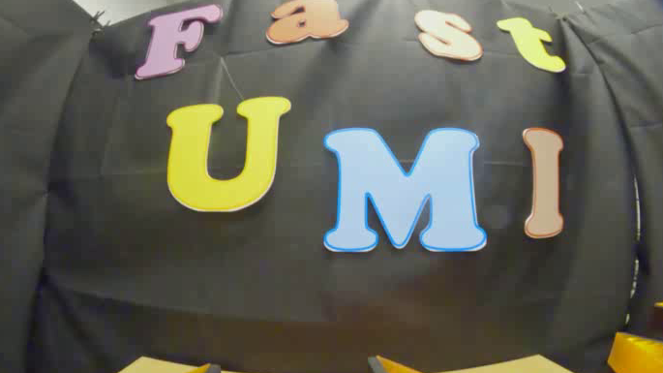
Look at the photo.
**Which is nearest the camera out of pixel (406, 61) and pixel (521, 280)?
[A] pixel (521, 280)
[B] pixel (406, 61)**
A

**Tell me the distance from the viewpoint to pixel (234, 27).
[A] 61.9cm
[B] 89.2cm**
B

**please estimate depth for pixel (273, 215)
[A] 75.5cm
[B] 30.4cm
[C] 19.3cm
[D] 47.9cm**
A

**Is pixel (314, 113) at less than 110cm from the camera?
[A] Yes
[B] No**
A

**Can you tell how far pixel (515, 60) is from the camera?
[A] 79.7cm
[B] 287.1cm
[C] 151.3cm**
A

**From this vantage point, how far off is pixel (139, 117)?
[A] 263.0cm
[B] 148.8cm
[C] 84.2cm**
C

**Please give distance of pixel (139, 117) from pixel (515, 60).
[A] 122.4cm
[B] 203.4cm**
A

